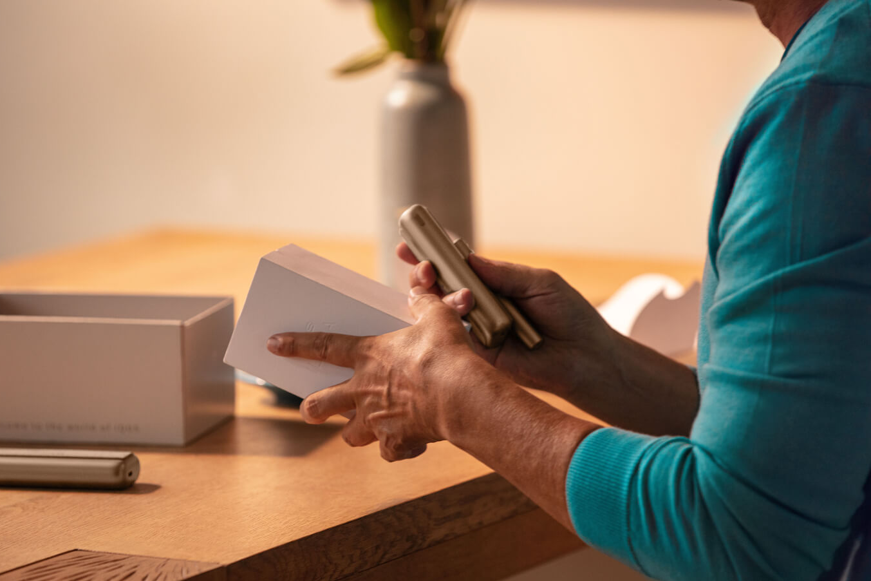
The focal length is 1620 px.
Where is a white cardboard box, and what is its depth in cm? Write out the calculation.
Pixel: (309, 310)
Endpoints: (228, 345), (400, 292)
Apparent span = sqrt((400 - 228)^2 + (345 - 292)^2) = 180 px
Physical span ≈ 13.1 cm
Distance = focal length * physical span / apparent span = 1620 * 13.1 / 180 = 117.9 cm
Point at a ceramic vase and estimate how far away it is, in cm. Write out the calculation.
Pixel: (423, 159)
Endpoints: (407, 288), (431, 62)
Apparent span = sqrt((431 - 407)^2 + (288 - 62)^2) = 227 px
Physical span ≈ 25.5 cm
Distance = focal length * physical span / apparent span = 1620 * 25.5 / 227 = 182.0 cm
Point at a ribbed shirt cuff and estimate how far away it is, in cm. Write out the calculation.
Pixel: (606, 489)
Endpoints: (601, 551), (608, 428)
Apparent span = sqrt((608 - 601)^2 + (551 - 428)^2) = 123 px
Physical span ≈ 7.8 cm
Distance = focal length * physical span / apparent span = 1620 * 7.8 / 123 = 102.7 cm
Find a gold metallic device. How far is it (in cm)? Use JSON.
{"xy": [56, 469], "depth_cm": 120.9}
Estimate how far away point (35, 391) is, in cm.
131.1
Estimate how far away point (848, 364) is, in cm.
97.0
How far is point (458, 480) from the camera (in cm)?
123.3
